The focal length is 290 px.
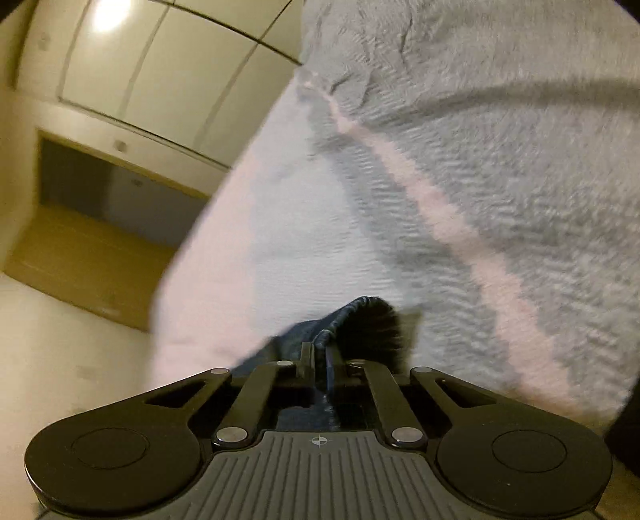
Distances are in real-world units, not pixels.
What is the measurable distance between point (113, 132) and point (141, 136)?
24.5cm

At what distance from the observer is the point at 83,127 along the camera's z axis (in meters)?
1.516

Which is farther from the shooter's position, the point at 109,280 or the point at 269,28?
the point at 109,280

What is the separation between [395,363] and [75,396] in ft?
7.748

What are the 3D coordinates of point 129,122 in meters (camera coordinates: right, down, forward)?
(-1.324, -1.085, 1.604)

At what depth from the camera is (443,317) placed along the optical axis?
0.173m

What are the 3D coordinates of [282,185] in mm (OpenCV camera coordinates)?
(-57, -153, 489)

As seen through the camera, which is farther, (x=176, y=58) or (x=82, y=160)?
(x=82, y=160)

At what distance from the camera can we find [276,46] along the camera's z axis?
56.13 inches

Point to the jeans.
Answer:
[340,320]

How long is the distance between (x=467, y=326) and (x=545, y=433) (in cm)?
11.5

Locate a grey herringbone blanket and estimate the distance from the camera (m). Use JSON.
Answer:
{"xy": [500, 160], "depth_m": 0.161}

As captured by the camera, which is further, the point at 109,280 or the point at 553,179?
the point at 109,280

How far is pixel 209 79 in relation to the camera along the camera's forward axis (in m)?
1.521

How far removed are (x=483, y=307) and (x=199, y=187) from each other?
7.570ft

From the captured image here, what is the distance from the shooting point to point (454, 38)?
17.6 centimetres

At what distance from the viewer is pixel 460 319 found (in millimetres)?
162

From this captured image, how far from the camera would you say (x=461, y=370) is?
0.148 m

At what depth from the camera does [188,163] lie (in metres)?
1.944
